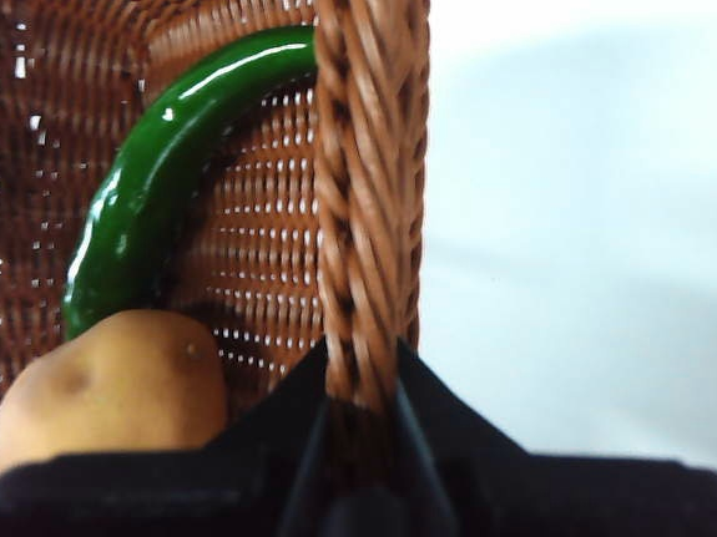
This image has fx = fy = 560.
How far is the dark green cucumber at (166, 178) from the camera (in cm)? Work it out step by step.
Real span ≈ 12.0 cm
Opposite edges: (65, 322), (272, 29)
Span in the image = √((272 - 65)² + (322 - 29)²) = 359 px
Distance = focal length × real span / span in the image = 560 × 12.0 / 359 = 18.7 cm
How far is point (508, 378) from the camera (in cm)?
28.6
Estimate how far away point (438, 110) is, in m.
0.36
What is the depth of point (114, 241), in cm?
18.9
